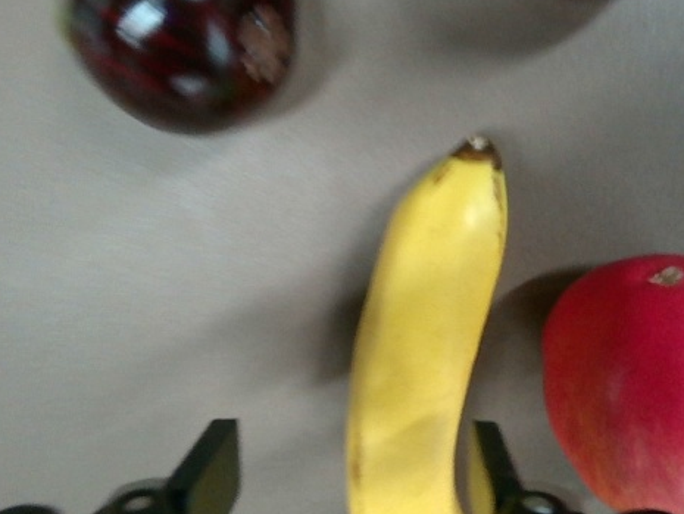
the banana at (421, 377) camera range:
6.5 in
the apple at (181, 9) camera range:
5.4 in
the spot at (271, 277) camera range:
8.0 in
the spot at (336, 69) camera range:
7.3 in
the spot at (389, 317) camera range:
6.6 in
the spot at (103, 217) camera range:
8.0 in
